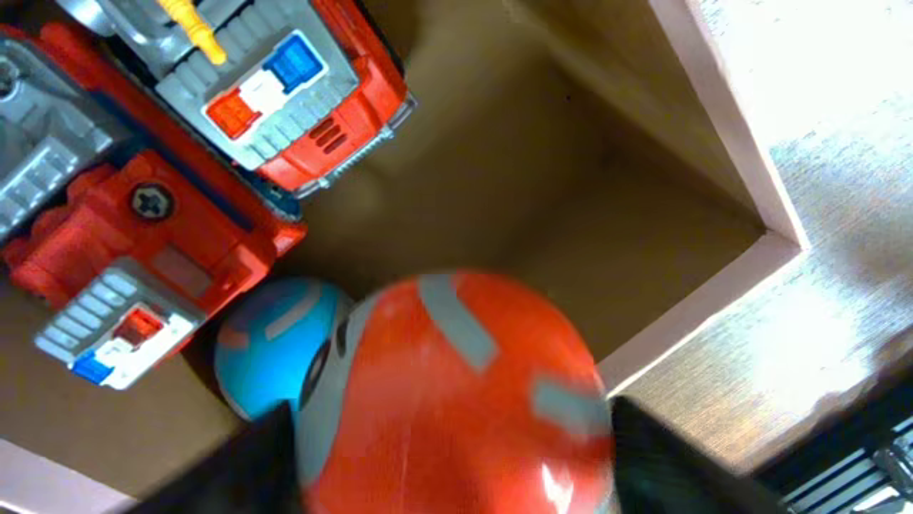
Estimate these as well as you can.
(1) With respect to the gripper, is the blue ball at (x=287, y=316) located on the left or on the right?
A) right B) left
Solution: B
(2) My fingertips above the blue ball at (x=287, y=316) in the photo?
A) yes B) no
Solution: B
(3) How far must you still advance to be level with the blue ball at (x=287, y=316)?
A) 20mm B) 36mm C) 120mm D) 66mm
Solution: D
